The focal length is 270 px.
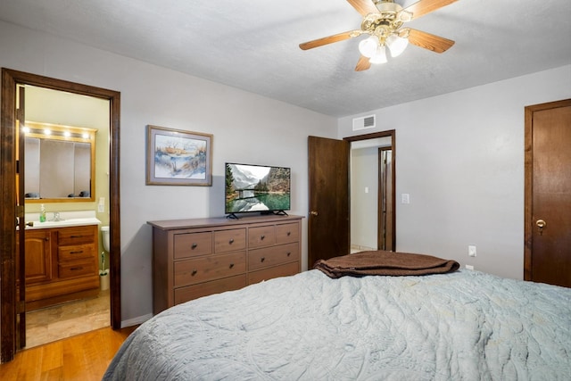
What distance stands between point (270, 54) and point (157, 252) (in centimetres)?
204

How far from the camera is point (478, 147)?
310cm

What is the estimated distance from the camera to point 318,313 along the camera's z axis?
4.01 ft

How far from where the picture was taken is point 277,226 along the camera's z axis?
2.99m

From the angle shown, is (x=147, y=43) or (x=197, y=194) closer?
(x=147, y=43)

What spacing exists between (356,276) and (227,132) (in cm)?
218

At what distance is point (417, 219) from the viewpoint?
11.7 ft

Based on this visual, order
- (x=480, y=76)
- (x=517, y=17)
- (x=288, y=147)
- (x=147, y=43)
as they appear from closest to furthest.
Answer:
(x=517, y=17), (x=147, y=43), (x=480, y=76), (x=288, y=147)

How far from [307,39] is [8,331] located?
3.14m

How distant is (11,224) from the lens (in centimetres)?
204

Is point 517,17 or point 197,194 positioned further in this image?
point 197,194

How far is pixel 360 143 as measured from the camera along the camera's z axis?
5.52m

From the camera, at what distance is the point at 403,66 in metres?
2.61

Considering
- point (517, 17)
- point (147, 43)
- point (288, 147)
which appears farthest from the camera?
point (288, 147)

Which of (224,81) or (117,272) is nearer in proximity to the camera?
(117,272)

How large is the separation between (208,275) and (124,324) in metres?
0.91

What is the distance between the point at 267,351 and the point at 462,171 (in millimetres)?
3229

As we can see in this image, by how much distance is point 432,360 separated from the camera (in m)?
0.89

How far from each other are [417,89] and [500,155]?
1.15 meters

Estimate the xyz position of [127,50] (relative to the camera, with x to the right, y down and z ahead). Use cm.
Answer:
(-137, -121, 237)

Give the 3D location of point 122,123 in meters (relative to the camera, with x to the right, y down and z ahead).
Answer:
(-1.47, -0.61, 2.48)

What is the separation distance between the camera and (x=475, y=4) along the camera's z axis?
174cm

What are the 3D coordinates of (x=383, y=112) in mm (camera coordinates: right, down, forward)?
(1403, -1115, 3934)
